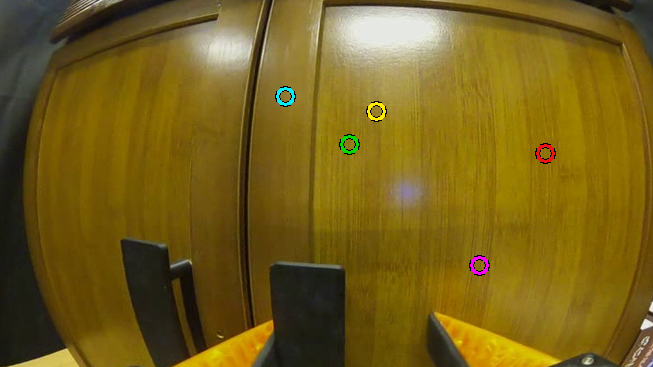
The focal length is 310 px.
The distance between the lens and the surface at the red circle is 0.126 m.
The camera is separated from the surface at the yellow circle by 0.141 m.
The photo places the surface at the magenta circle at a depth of 0.130 m.
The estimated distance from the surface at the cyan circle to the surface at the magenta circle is 0.140 m.
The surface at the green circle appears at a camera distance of 0.142 m.
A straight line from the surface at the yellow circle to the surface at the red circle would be 0.095 m long.
